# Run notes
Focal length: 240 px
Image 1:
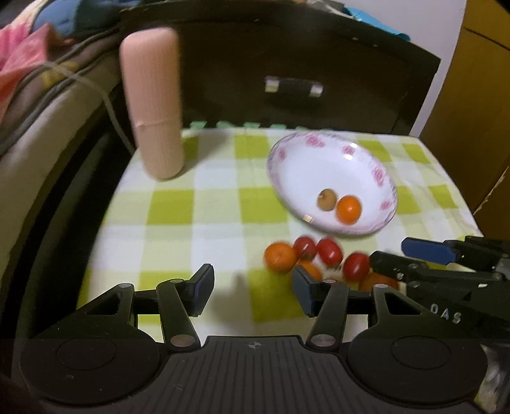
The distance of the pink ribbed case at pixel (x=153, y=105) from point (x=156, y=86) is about two centimetres.
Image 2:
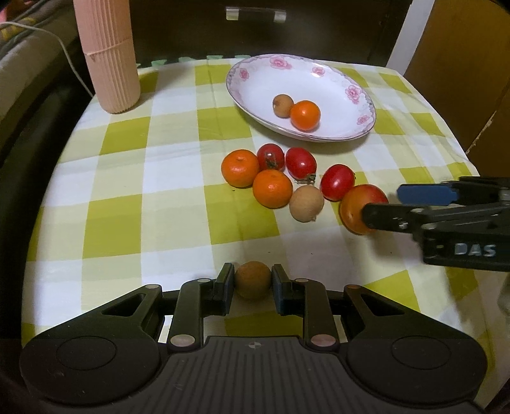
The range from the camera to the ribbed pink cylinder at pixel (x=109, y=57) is seventeen centimetres.
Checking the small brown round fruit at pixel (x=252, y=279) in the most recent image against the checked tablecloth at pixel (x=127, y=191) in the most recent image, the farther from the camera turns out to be the checked tablecloth.
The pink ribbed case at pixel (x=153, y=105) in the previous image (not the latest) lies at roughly twenty-one centimetres from the camera.
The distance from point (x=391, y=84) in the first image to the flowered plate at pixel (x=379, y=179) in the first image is nineteen centimetres.
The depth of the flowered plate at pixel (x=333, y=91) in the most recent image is twenty-eight centimetres.
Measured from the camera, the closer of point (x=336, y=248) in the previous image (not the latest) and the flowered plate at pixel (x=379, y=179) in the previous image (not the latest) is point (x=336, y=248) in the previous image (not the latest).
